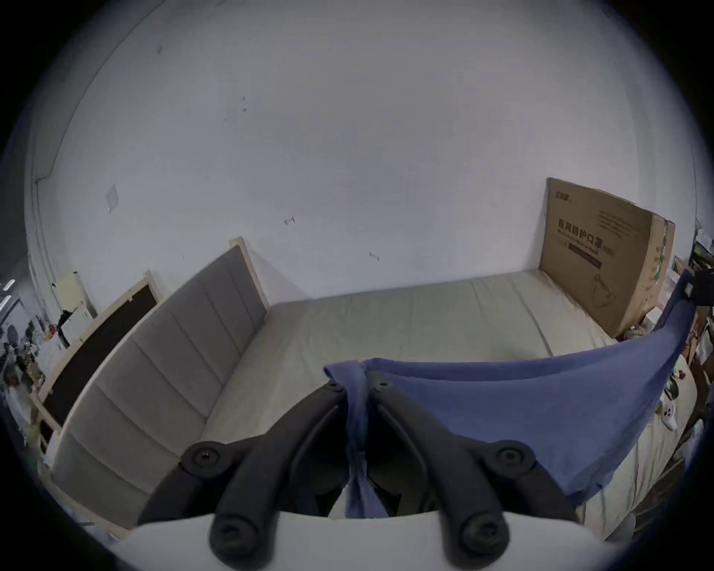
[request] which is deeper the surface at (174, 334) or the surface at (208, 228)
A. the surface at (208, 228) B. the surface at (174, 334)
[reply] A.
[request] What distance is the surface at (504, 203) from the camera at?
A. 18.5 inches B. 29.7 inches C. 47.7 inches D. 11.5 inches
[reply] B.
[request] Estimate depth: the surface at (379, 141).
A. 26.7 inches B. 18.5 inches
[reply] A.
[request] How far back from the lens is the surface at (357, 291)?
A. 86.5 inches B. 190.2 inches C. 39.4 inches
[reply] C.
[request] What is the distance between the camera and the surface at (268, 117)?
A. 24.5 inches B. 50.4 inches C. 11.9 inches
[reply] A.
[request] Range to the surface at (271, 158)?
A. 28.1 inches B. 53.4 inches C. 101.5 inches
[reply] A.
